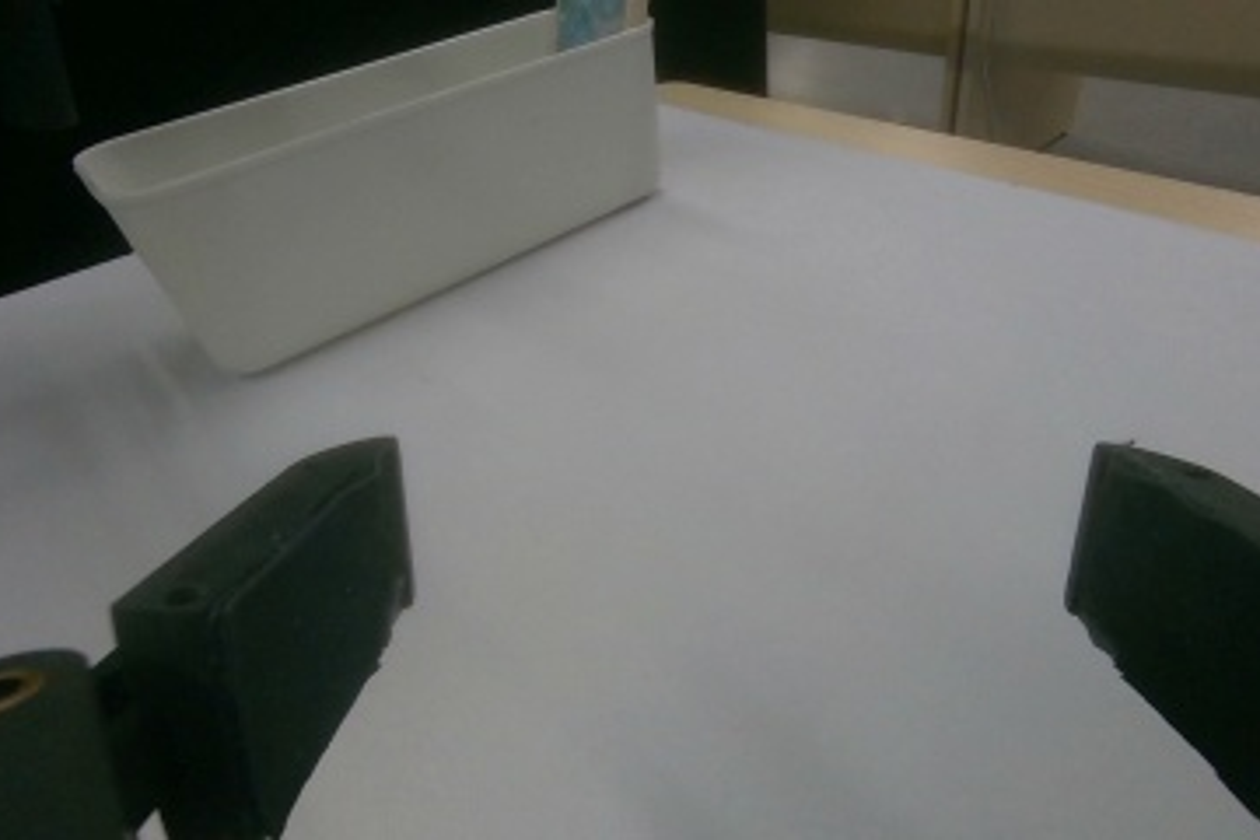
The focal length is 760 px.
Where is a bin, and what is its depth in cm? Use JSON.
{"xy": [400, 173], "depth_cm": 35.2}
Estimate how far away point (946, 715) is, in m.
0.195
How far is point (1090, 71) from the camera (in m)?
1.555
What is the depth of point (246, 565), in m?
0.063
